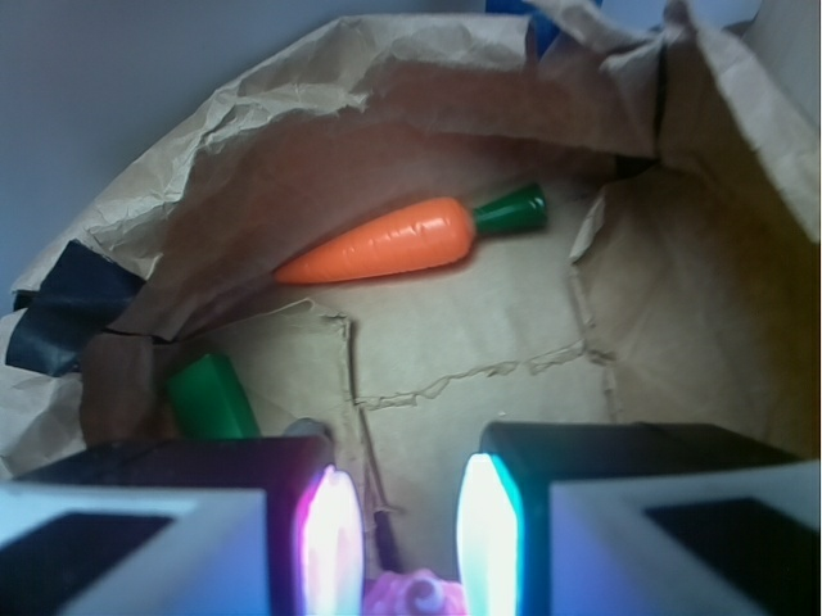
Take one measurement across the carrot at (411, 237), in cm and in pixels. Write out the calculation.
Real size ≈ 12.3 cm
Edges: (289, 262), (546, 211)
Size in the image = √((546 - 289)² + (262 - 211)²) = 262 px
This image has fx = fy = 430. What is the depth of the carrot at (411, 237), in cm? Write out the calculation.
Distance from the camera = focal length · real size / size in the image = 430 · 12.3 / 262 = 20.2 cm
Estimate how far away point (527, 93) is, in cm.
14.0
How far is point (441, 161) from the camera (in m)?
0.190
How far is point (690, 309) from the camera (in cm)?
17.7
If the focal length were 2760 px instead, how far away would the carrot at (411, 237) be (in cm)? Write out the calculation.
Distance from the camera = focal length · real size / size in the image = 2760 · 12.3 / 262 = 129.6 cm
